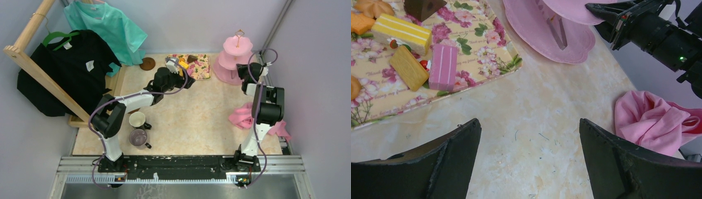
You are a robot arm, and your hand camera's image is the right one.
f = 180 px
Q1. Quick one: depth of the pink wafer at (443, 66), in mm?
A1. 257

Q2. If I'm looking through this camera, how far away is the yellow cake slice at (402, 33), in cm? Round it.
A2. 25

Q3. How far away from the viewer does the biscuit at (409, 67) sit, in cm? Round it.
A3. 24

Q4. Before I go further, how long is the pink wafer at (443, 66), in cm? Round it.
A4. 7

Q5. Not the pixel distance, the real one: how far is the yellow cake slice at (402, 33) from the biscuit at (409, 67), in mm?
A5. 51

